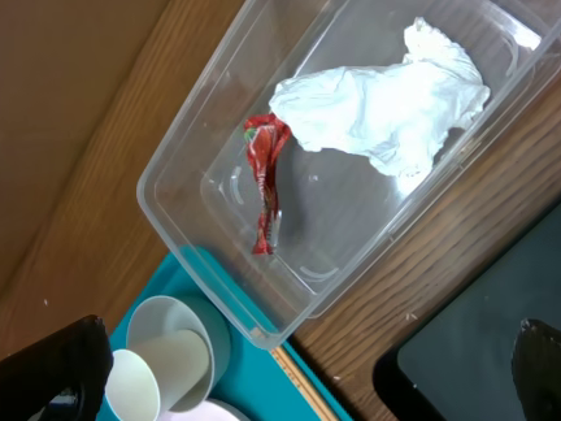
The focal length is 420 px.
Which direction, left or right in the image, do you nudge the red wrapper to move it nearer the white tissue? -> Right
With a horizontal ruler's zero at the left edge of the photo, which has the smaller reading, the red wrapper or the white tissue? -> The red wrapper
